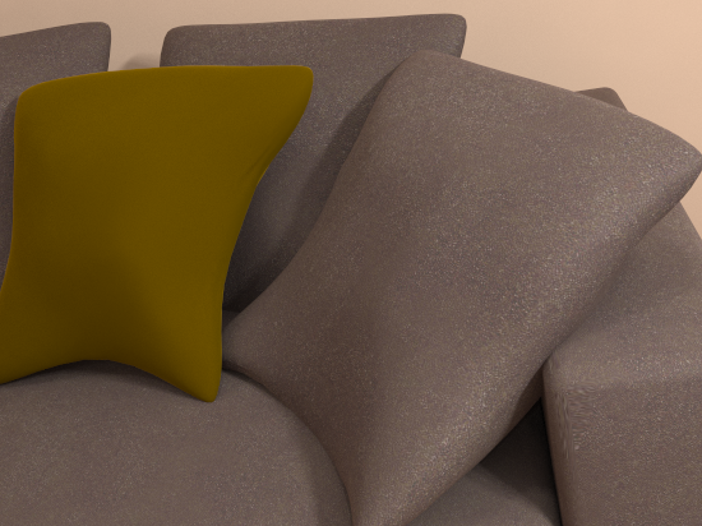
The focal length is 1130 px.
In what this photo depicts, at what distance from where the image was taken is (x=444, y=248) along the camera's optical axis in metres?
1.45

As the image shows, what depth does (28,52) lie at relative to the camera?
222cm

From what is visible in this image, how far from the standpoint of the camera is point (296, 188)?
1.97 meters

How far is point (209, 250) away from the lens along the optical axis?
1.81m

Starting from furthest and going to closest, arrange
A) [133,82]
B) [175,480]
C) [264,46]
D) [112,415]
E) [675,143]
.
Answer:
[264,46]
[133,82]
[112,415]
[175,480]
[675,143]

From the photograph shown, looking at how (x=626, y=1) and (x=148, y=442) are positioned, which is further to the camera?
(x=626, y=1)

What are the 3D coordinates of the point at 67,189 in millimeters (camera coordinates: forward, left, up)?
(1869, 467, 121)

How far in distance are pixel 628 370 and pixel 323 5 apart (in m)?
1.53

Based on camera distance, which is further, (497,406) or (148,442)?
(148,442)

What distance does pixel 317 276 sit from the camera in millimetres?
1686

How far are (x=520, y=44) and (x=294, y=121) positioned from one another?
974mm

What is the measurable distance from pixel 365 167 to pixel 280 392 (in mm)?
366

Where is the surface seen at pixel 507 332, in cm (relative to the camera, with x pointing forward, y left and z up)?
(136, -19, -8)

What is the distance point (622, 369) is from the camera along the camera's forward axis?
1320 millimetres

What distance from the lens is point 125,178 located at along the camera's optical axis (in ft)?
5.94

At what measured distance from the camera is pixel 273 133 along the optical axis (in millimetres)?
1803

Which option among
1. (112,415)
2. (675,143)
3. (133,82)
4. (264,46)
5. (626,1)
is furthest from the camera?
(626,1)

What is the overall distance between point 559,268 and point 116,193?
2.59 ft

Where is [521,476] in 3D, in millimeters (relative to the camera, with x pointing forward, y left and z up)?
(1519, -227, -283)

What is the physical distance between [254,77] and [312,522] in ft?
2.38

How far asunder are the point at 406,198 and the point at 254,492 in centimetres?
45

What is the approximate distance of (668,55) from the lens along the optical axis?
2591 millimetres

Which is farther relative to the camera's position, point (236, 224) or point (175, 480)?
point (236, 224)
